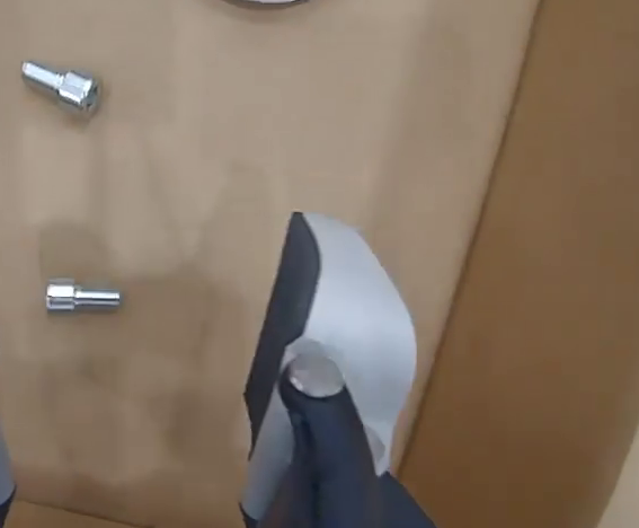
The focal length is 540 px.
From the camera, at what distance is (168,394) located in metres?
0.157

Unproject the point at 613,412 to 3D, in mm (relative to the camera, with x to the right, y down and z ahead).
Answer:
(52, 27, 117)

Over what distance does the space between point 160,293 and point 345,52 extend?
3.26 inches

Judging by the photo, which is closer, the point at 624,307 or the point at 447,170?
the point at 624,307

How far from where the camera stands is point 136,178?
0.142 meters

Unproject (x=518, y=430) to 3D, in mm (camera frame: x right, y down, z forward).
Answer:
(43, 37, 140)

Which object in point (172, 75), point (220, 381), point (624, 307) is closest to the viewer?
point (624, 307)

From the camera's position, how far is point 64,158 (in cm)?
13.6

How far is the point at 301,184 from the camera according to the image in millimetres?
152

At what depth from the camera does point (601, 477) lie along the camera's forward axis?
0.117 metres

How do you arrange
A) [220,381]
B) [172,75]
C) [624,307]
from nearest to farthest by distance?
[624,307] → [172,75] → [220,381]

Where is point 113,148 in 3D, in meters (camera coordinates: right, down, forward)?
(-0.055, -0.031, 0.138)

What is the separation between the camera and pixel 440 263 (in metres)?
0.164

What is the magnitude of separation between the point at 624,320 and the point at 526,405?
0.103 feet

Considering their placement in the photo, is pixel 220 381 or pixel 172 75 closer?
pixel 172 75

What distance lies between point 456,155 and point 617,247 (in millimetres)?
50

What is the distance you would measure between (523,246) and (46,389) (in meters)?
0.134

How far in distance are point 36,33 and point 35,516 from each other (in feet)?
0.463

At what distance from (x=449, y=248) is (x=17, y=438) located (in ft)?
0.451

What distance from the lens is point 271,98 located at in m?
0.145

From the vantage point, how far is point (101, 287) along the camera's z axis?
146mm

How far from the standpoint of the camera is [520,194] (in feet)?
0.493

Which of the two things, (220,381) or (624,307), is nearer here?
(624,307)
